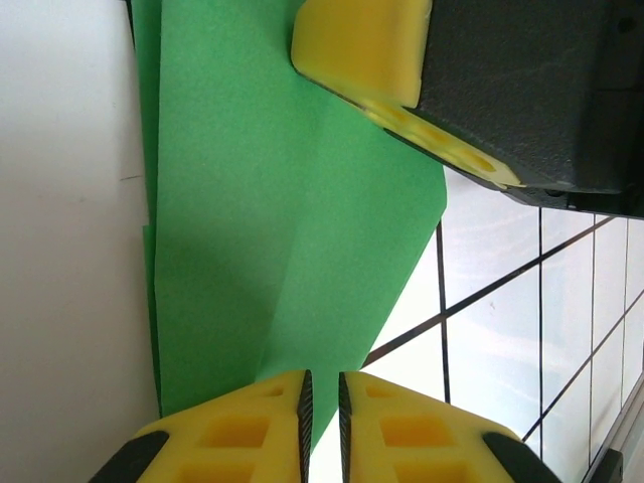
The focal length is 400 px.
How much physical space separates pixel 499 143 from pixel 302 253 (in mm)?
56

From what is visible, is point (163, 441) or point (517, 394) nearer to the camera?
point (163, 441)

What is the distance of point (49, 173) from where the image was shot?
0.230 ft

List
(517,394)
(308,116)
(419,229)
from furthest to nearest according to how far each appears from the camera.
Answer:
(517,394)
(419,229)
(308,116)

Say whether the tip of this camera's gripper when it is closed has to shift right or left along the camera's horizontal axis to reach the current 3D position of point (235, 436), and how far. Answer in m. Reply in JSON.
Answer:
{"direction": "left", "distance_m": 0.017}

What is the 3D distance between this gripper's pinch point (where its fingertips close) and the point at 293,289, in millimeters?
28

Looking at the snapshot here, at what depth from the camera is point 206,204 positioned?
89mm

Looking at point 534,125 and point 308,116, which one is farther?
point 308,116

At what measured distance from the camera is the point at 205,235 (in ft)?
0.294

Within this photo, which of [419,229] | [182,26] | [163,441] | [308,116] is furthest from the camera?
[419,229]

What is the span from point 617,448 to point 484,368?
0.311 m

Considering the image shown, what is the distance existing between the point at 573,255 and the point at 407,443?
0.241 meters

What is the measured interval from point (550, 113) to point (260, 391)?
0.255 ft

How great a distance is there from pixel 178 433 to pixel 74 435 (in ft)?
0.089

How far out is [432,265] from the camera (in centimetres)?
15.1

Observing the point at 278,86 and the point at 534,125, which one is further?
the point at 278,86

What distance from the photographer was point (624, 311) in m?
0.368

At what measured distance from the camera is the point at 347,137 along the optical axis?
4.53 inches

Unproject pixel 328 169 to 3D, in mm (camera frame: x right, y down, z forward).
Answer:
(2, -21, 112)

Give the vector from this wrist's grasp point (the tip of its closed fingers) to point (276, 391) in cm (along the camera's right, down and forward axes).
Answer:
(-1.0, -0.4, -1.3)

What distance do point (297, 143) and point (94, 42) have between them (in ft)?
0.160

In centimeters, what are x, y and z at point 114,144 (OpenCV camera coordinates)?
(-4.0, -1.9, 7.6)

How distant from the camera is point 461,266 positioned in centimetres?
16.5

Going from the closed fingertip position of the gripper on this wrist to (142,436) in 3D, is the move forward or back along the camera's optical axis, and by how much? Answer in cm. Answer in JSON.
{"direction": "back", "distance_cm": 3.0}

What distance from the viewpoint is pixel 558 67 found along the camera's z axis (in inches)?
2.87

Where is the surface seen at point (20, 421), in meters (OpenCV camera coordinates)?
(-0.053, 0.031, 0.070)

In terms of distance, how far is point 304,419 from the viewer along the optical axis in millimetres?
78
